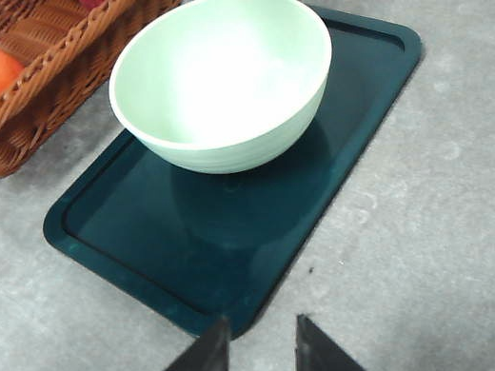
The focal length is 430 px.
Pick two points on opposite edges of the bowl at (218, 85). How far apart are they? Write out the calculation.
Actual size ≈ 12.4 cm
Edge pixels: (109, 87), (324, 87)
Size in the image = 324 - 109 = 215 px
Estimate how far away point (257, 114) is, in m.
0.300
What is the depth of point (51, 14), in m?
0.415
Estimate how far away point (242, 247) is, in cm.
25.7
